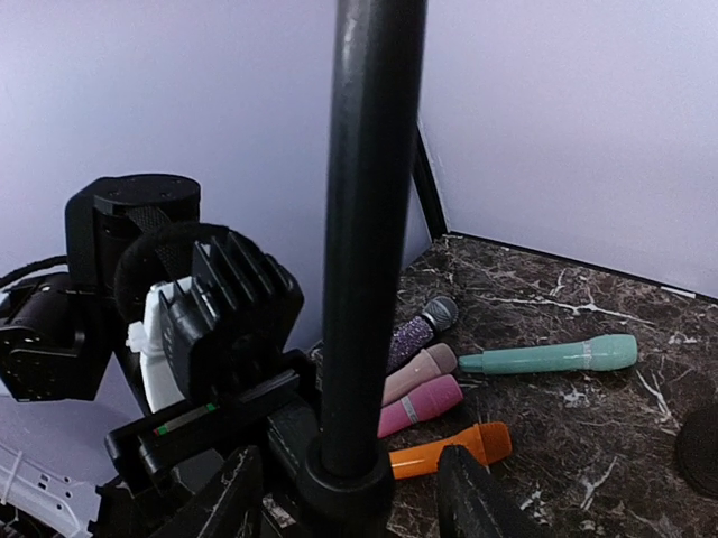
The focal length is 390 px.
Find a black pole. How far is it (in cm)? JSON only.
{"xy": [344, 481], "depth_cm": 7.1}
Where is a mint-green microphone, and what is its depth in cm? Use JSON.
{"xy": [611, 352], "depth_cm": 37.4}
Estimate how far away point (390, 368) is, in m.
0.512
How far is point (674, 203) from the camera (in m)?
0.396
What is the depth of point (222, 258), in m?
0.095
